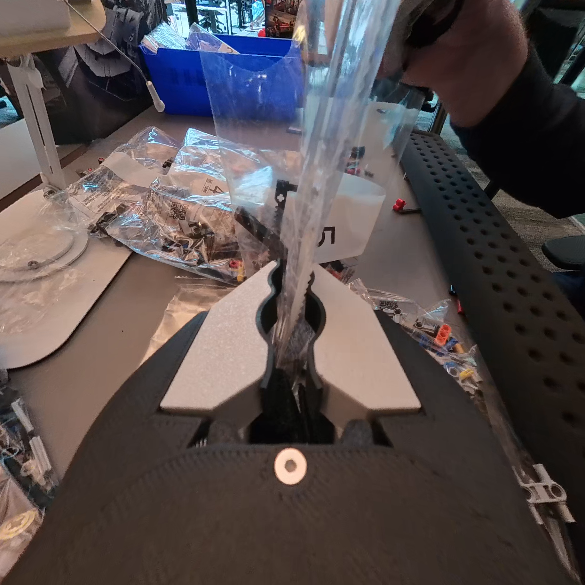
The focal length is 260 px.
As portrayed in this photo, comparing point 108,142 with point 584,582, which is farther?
point 108,142

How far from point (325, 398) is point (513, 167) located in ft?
1.152

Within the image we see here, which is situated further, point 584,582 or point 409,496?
point 584,582

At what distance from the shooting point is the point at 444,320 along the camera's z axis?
0.234 meters

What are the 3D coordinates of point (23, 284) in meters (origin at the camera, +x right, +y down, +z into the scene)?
(-0.235, -0.008, 0.225)

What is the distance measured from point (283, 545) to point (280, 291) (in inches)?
3.71

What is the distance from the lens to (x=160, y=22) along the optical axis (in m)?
0.539

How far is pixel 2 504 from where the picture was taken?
13.0 centimetres

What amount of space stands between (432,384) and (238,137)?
0.129m

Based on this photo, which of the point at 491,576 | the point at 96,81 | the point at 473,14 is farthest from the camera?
the point at 96,81

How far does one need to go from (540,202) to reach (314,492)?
0.410 meters

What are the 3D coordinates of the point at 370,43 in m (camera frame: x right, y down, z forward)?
(0.019, -0.061, 0.061)

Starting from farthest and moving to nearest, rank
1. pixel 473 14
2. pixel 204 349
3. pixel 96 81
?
pixel 96 81
pixel 473 14
pixel 204 349

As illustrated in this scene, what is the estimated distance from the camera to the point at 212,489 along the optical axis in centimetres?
4.7

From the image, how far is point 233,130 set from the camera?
12.1 cm

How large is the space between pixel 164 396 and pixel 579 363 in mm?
275

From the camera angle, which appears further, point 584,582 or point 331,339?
point 584,582

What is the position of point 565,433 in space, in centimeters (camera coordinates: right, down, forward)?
(16.7, 8.6, 15.9)

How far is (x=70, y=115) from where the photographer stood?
0.384 meters

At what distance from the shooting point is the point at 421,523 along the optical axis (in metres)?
0.043

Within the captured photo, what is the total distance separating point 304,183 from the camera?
105mm

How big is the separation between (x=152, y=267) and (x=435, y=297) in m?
0.278

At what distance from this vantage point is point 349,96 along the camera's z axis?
0.066m
